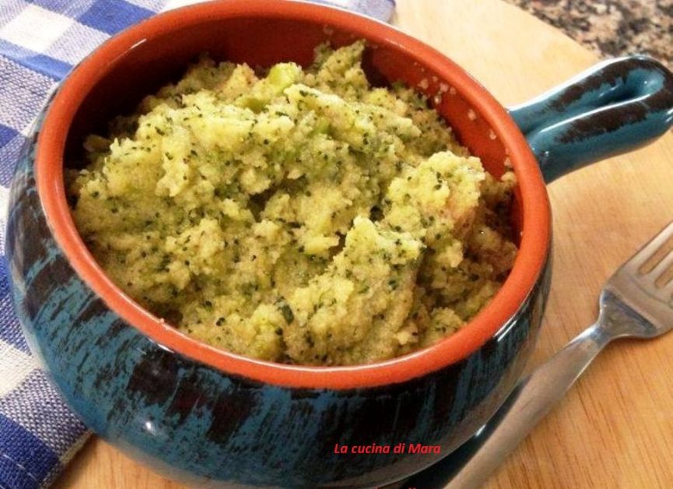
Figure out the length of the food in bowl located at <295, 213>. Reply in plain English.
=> Estimated 12.0 cm.
